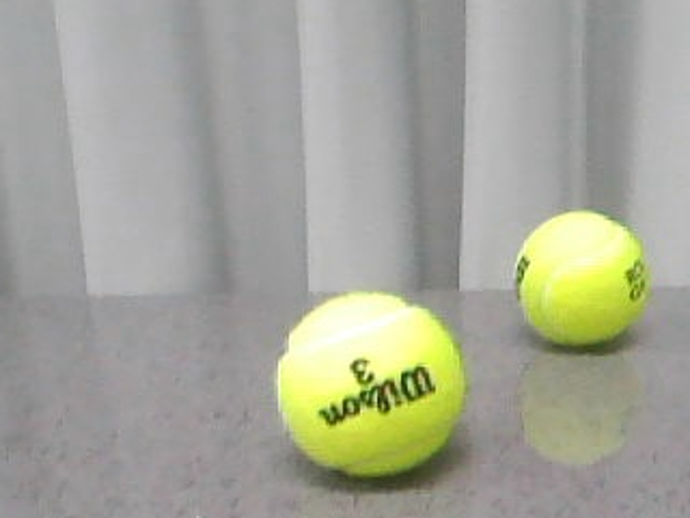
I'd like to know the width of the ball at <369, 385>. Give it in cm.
7.0 centimeters
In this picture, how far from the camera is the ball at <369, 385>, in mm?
373 millimeters
